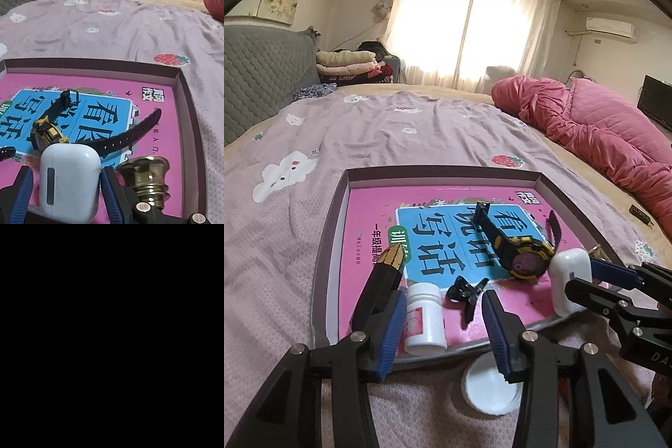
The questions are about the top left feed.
Along the optical axis, the spot at (83, 27) is offset behind the shallow grey box lid at (192, 126) by 31.4 cm.
The spot at (169, 222) sits 7.4 cm from the camera.
Of the spot at (104, 79) and the black-and-yellow watch at (48, 137), the one sitting further away is the spot at (104, 79).
Measured from the camera, the white earbud case at (70, 182) is 10.0 cm away.
distance from the black-and-yellow watch at (48, 137) to the white earbud case at (70, 182) is roughly 5.6 cm
The spot at (6, 143) appears at a camera distance of 18.1 cm.
